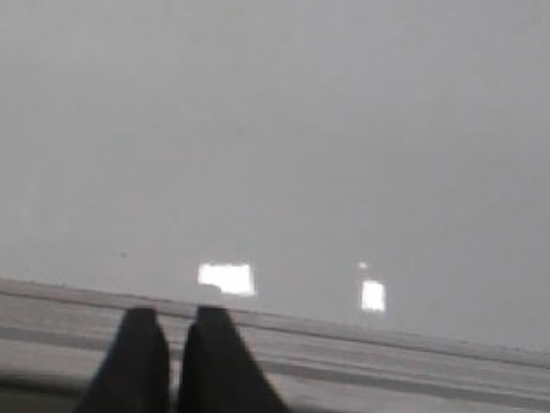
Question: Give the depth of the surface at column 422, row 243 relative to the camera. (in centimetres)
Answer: That's 21.6cm.

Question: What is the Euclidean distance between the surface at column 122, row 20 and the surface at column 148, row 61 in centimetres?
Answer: Just about 1.4cm.

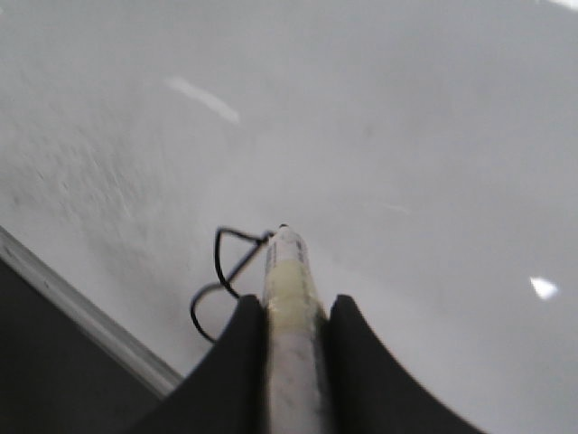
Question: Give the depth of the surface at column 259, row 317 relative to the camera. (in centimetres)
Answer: That's 10.2cm.

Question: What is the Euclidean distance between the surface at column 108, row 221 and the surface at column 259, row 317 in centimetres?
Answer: Just about 23.9cm.

